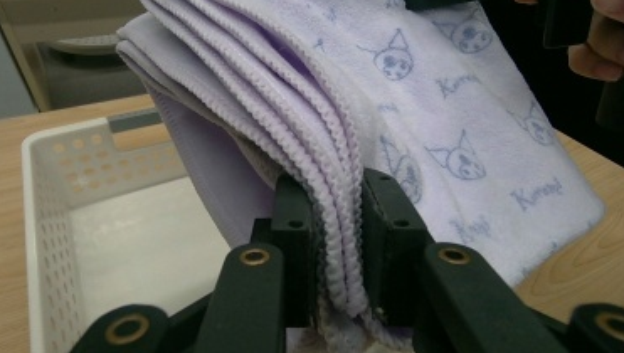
Estimate the camera's range to the point at 133,313. Answer in a sentence.
Answer: The point at 133,313 lies at roughly 5.9 cm from the camera.
Please determine whether the point at 133,138 is closer to the camera than the basket floor at 142,254. True or false?
Answer: False
Report the depth value at the point at 343,170. Answer in a sentence.
Answer: The camera is separated from the point at 343,170 by 9.7 cm.
Which one is closer up, the point at 103,19 or the point at 434,165? Answer in a sentence.
Answer: From the camera's viewpoint, the closer of the point at 103,19 and the point at 434,165 is the point at 434,165.
